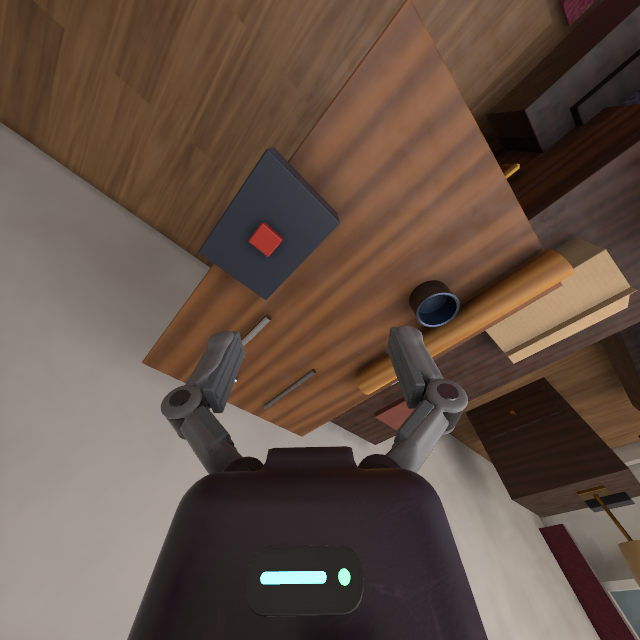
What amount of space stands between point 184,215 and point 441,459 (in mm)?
2106

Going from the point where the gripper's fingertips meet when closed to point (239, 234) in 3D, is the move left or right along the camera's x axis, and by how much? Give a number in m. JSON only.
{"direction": "left", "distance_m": 0.089}

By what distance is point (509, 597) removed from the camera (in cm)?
129.1

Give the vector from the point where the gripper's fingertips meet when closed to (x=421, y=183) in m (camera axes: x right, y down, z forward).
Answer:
(0.121, -0.169, 0.168)

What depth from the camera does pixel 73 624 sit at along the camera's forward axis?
397 mm

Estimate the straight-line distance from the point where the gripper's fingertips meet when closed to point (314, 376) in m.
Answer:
0.384

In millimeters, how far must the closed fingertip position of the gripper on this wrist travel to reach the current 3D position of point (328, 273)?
249

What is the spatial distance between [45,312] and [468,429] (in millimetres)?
2609

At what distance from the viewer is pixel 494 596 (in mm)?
1207

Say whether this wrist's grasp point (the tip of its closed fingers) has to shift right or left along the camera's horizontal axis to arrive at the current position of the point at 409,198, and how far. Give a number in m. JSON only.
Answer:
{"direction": "right", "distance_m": 0.110}

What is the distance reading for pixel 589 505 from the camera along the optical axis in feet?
4.781

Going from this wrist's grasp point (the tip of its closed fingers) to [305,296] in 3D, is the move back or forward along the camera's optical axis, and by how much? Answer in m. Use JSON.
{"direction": "forward", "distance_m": 0.259}

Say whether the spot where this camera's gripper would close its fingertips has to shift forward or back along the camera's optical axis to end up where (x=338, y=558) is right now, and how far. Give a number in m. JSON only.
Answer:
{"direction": "back", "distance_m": 0.078}

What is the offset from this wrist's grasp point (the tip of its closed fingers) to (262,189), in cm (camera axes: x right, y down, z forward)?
(-5.7, -14.3, 13.3)

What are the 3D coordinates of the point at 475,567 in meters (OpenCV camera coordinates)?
(0.782, 1.244, 1.240)

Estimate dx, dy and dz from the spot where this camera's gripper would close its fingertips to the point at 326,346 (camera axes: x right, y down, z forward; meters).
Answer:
(0.014, 0.038, 0.322)

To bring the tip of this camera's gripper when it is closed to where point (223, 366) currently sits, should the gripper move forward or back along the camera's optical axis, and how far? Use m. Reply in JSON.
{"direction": "back", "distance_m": 0.021}

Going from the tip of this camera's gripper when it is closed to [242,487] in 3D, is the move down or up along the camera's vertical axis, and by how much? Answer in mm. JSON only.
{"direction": "down", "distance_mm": 26}

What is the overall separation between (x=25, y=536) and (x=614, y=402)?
309.4 centimetres

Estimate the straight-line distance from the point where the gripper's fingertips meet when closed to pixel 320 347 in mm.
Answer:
326
